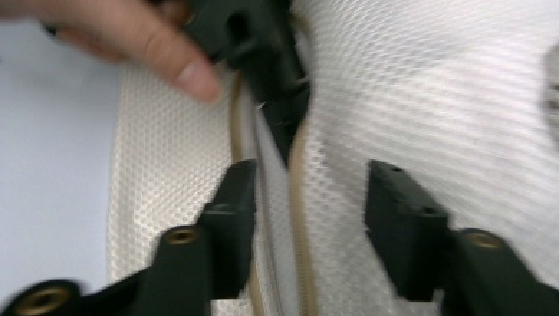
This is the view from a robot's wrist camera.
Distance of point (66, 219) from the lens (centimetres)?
16.6cm
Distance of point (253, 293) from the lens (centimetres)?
15.7cm
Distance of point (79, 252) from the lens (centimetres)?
16.1cm
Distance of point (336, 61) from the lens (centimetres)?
15.8cm
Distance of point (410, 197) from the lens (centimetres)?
7.5cm
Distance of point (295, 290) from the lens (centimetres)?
15.5cm
